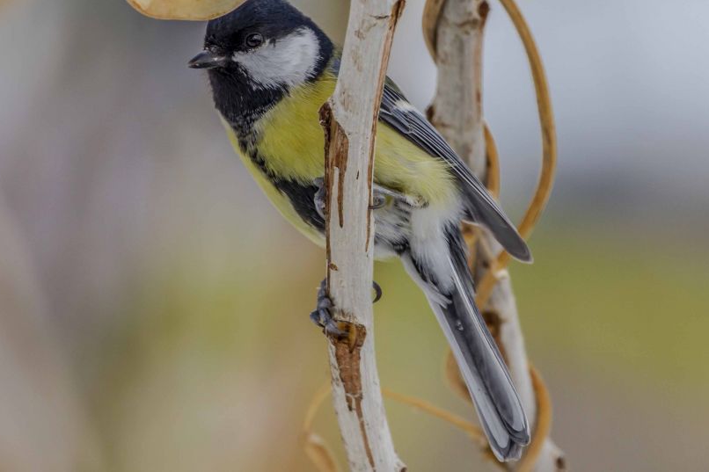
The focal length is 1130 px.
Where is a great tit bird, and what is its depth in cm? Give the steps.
Position in the image: (406, 182)
Edge pixels: (229, 16), (528, 440)
Span in pixels = √((528 - 229)² + (440 - 16)²) = 519 px
Actual span ≈ 12.8 cm
Distance = focal length · actual span / span in pixels = 1130 · 12.8 / 519 = 27.9 cm
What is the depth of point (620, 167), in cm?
36.2
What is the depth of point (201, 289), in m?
0.359
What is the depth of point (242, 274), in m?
0.358
